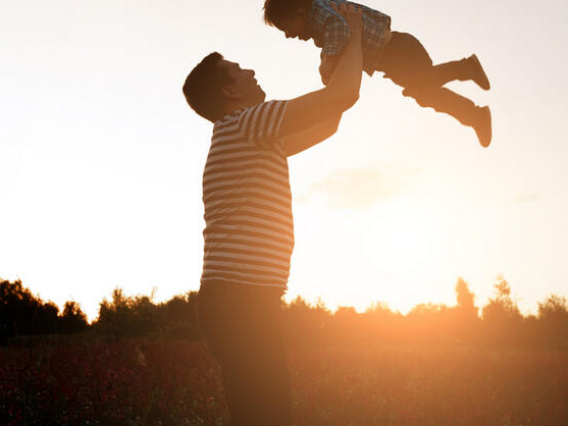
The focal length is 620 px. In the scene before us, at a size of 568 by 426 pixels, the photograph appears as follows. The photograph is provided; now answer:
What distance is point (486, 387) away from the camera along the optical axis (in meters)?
10.0

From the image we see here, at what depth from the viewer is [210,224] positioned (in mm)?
2810

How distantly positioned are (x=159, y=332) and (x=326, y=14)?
1301 cm

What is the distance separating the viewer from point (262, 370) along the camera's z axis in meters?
2.60

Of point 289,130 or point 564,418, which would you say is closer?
point 289,130

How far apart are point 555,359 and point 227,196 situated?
12.3 m

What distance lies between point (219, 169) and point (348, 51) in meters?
0.77

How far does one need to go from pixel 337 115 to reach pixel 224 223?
27.1 inches

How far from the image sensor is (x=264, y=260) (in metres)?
2.62

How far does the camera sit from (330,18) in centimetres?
309

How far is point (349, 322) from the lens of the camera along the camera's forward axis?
2125cm

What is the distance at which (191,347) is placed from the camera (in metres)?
11.6

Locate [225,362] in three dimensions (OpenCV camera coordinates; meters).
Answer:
(-0.25, 0.64, 2.69)

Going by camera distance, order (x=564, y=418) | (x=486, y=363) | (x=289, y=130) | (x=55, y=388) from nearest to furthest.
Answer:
1. (x=289, y=130)
2. (x=55, y=388)
3. (x=564, y=418)
4. (x=486, y=363)

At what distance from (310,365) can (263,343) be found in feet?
27.6

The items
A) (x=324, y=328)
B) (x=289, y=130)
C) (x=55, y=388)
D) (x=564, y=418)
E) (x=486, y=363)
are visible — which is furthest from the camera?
(x=324, y=328)

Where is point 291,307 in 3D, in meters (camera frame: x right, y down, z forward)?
(0.23, 3.18, 21.18)

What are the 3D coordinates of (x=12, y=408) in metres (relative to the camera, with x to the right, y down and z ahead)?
(-2.65, 1.91, 6.05)

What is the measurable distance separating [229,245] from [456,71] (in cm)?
324

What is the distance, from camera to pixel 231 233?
8.75 ft

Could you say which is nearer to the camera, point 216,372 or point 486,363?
point 216,372

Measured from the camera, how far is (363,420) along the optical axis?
7645mm

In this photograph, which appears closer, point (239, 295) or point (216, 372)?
point (239, 295)
